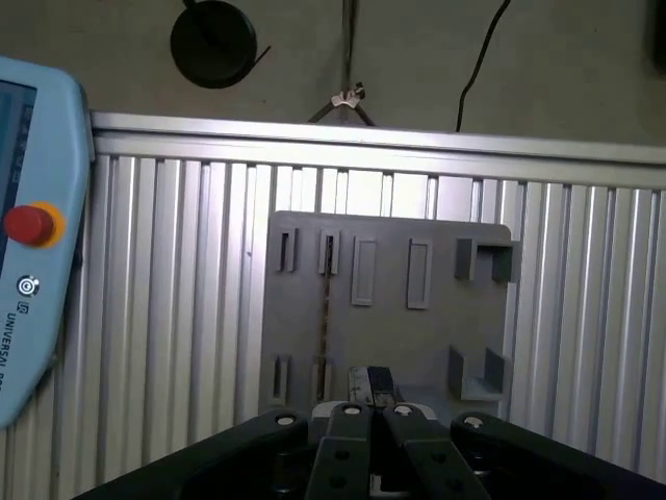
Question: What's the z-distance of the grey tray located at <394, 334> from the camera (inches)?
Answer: approximately 13.9 inches

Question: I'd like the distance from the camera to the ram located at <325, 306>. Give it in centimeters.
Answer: approximately 35.0 centimeters

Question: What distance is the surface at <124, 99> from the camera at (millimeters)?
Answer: approximately 1152 millimeters

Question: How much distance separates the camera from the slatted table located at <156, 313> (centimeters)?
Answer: approximately 35.7 centimeters

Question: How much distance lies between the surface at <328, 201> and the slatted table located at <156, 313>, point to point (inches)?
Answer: approximately 7.0 inches

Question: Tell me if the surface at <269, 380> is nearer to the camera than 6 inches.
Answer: no

